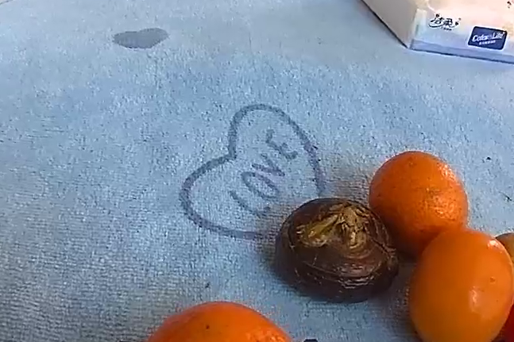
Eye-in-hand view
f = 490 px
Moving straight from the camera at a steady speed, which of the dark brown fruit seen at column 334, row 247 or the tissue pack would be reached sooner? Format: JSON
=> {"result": "the dark brown fruit"}
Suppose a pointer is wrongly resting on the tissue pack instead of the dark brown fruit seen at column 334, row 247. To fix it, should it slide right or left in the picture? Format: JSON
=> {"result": "left"}
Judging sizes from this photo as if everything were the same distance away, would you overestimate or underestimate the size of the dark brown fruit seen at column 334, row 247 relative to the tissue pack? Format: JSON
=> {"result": "overestimate"}
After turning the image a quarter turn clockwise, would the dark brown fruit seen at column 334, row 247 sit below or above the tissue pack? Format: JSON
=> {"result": "above"}
